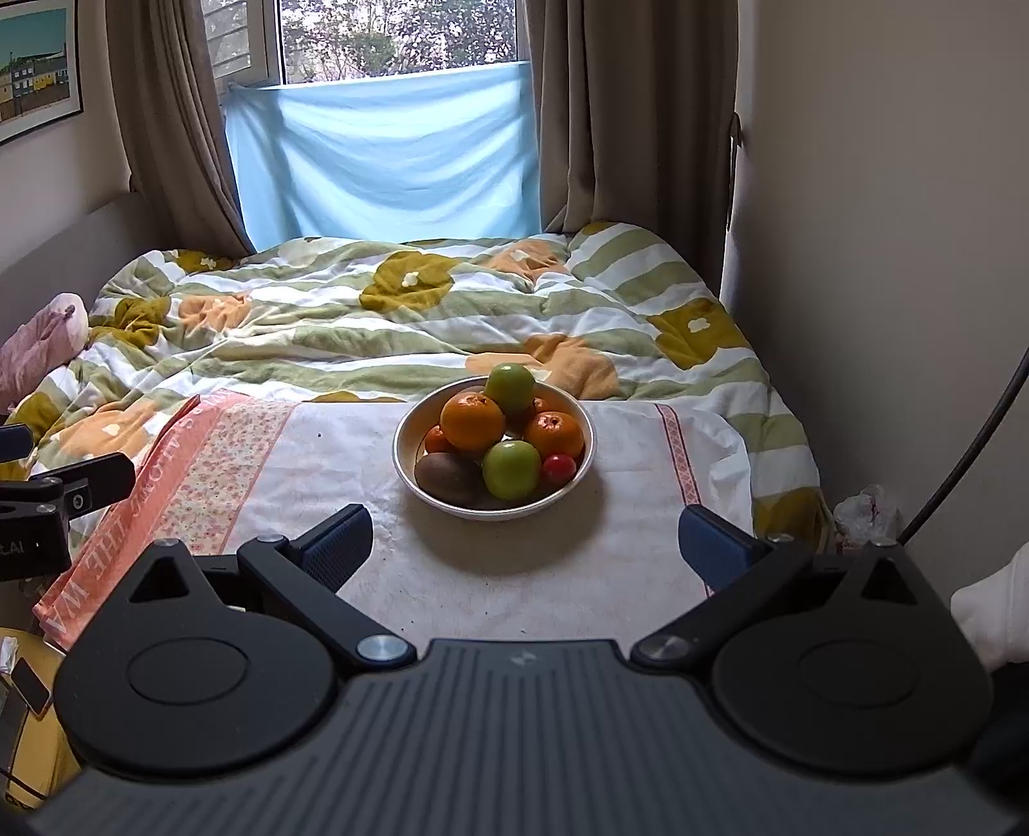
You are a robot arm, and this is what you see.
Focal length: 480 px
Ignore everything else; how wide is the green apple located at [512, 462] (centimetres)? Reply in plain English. The green apple located at [512, 462] measures 5.1 cm across.
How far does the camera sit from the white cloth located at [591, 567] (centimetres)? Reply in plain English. In camera coordinates, the white cloth located at [591, 567] has a depth of 38.4 cm.
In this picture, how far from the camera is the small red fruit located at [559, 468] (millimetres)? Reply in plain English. The distance from the camera to the small red fruit located at [559, 468] is 418 mm.
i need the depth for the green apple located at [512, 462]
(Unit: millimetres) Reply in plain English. The distance from the camera to the green apple located at [512, 462] is 412 mm.
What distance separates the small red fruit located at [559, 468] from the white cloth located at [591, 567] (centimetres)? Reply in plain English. A straight line from the small red fruit located at [559, 468] to the white cloth located at [591, 567] would be 9.2 cm long.
